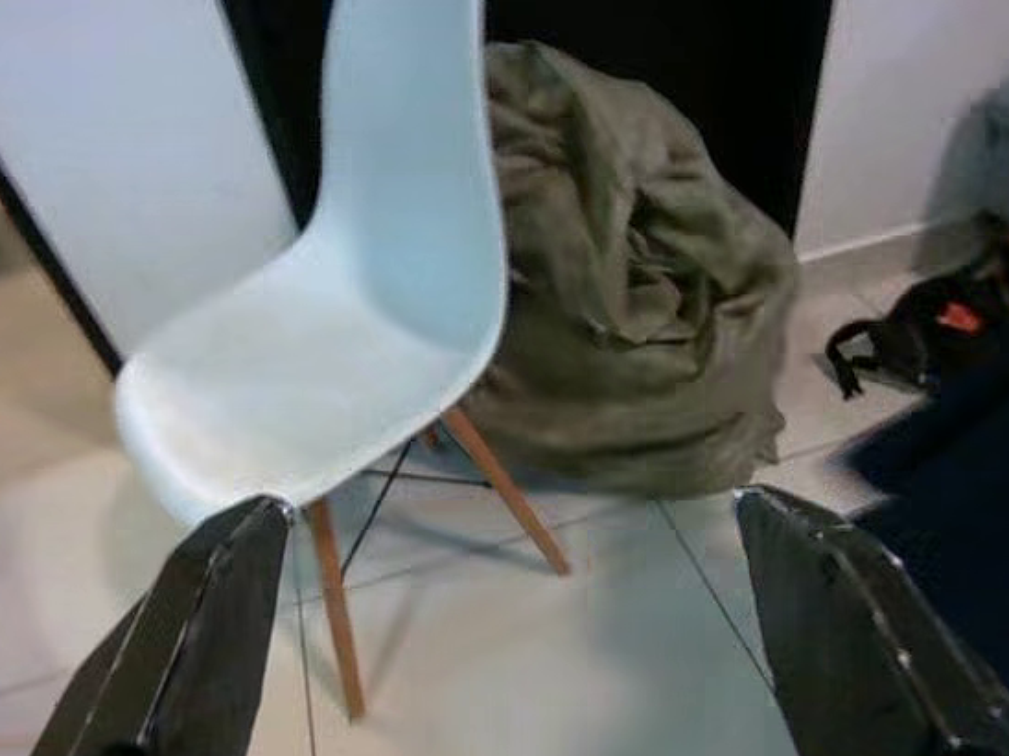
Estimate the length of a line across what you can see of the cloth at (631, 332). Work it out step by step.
True size ~ 54.0 cm
Endpoints: (621, 489), (647, 87)
Size in the image = sqrt((647 - 621)**2 + (489 - 87)**2) = 403 px
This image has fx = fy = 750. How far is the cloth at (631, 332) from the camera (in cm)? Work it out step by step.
Distance = focal length * true size / size in the image = 750 * 54.0 / 403 = 100.5 cm
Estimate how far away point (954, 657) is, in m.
0.07
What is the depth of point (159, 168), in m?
0.95
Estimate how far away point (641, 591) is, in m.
0.96
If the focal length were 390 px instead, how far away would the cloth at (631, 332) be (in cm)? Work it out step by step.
Distance = focal length * true size / size in the image = 390 * 54.0 / 403 = 52.3 cm
